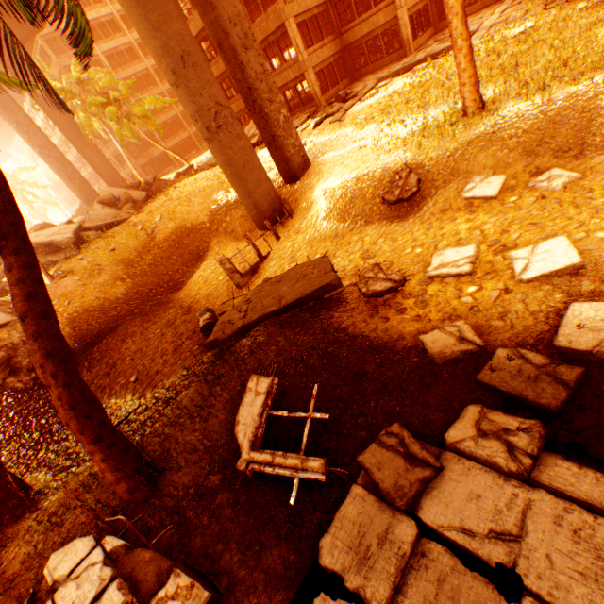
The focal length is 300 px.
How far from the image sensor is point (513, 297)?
525cm

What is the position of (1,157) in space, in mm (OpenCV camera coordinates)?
(-55862, -26922, 56125)

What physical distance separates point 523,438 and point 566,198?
20.4 feet

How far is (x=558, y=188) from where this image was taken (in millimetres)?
7047

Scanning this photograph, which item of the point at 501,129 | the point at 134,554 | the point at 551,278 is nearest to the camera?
the point at 134,554

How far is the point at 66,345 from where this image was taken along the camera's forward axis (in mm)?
4020

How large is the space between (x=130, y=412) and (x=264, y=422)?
4.85m

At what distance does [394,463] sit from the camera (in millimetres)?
3463

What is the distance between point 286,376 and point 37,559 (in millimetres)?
4254

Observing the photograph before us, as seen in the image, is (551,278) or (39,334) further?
(551,278)

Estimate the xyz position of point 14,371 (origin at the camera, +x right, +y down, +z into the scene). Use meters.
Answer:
(-10.38, 2.51, 10.91)

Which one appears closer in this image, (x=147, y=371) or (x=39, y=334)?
(x=39, y=334)

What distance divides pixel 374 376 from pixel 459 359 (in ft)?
4.56

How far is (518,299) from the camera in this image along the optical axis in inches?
203

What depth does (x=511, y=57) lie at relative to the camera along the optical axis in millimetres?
12367

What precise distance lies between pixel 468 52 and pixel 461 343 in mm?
9297

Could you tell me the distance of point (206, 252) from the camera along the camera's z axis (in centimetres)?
1622

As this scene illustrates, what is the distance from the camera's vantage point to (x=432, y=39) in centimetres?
2286

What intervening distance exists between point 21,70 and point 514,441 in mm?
9839

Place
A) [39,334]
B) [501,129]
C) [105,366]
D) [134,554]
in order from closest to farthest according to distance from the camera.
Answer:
[134,554]
[39,334]
[501,129]
[105,366]

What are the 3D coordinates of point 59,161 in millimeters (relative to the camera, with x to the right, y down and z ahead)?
(-21555, -12479, 26891)

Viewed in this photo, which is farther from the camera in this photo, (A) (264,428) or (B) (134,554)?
(A) (264,428)

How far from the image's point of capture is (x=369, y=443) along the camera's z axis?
161 inches
